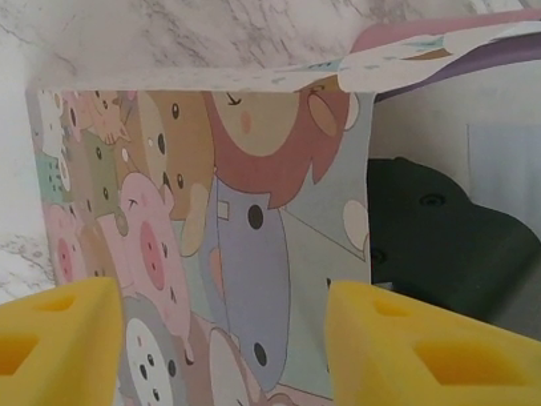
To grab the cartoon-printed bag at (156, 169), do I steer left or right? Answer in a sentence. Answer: I'm going with left.
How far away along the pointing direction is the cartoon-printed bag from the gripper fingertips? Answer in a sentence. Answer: It's 7.3 centimetres.
